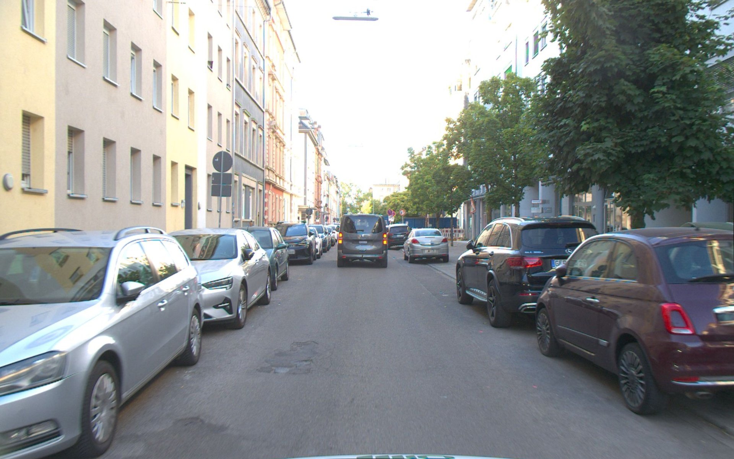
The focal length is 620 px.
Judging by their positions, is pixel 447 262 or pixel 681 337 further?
pixel 447 262

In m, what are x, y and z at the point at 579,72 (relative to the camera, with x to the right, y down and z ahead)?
(4.13, -2.92, 12.35)

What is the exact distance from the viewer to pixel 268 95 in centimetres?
4194

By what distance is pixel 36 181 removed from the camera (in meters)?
11.7

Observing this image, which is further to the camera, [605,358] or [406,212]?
[406,212]

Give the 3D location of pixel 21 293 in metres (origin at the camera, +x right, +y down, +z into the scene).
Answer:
(-3.08, 0.56, 5.41)

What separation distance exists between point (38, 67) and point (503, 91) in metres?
18.1

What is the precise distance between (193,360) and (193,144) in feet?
56.8

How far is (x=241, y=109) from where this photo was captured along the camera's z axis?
32.9 meters

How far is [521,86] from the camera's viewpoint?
78.0ft

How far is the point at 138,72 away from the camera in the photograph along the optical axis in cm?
1746

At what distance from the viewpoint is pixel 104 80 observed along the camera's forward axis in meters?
14.8

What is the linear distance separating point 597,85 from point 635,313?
8.17 meters

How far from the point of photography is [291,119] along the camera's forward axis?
188 ft

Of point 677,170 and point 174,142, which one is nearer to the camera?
point 677,170

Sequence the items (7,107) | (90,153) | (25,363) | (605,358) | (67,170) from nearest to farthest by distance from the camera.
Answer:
(25,363), (605,358), (7,107), (67,170), (90,153)

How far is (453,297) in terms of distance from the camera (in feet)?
44.3

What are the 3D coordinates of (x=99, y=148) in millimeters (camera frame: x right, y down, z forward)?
(-6438, -1724, 14523)

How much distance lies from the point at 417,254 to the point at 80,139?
48.6 feet

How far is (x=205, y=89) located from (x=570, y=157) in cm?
1597

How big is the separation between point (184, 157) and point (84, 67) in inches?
316

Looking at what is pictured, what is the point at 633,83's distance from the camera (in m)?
12.5

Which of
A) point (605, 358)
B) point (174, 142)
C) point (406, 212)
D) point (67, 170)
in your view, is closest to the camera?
point (605, 358)
